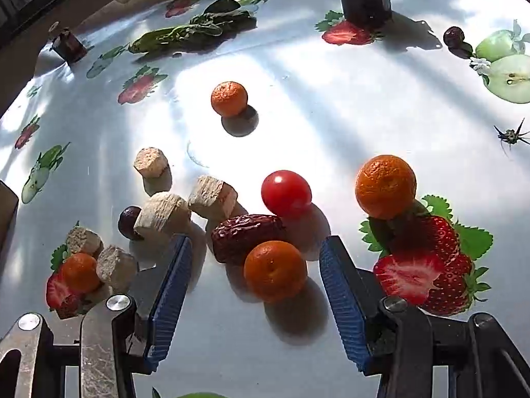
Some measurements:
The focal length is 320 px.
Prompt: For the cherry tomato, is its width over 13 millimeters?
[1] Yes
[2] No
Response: [1]

